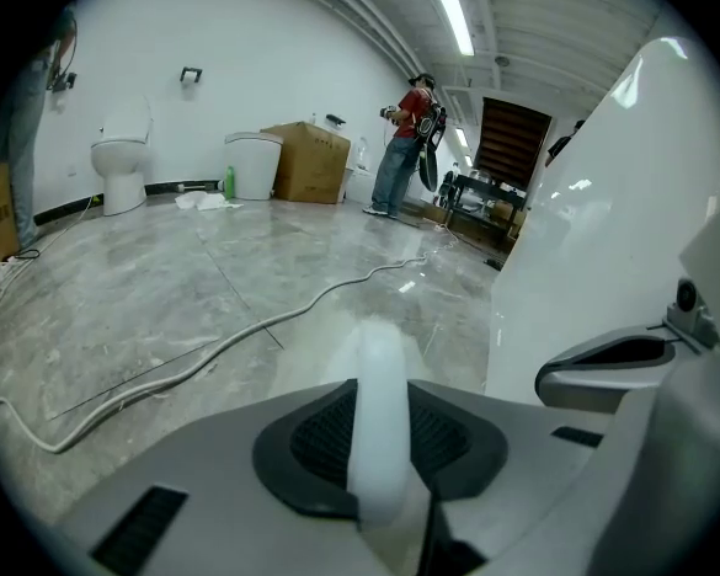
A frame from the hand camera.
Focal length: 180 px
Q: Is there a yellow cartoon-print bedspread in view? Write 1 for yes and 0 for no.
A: 0
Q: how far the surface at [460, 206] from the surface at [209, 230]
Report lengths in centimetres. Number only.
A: 391.9
